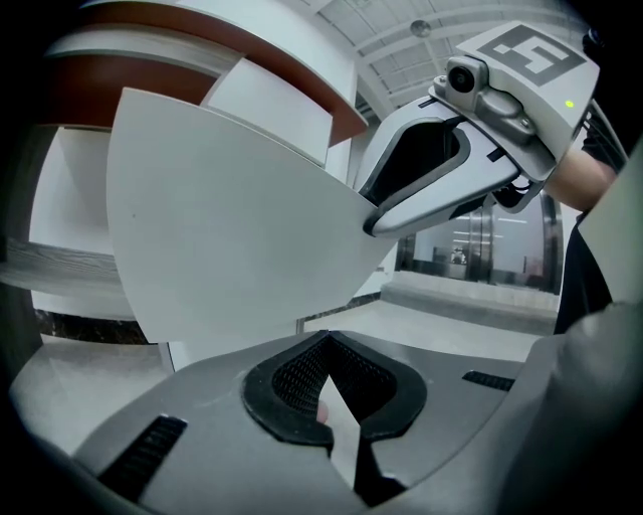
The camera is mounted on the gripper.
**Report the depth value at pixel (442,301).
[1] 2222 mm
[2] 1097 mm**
2

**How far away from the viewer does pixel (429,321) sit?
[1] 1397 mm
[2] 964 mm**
2

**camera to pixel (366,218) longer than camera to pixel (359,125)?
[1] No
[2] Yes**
1

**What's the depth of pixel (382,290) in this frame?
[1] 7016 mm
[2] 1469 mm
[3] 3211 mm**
2

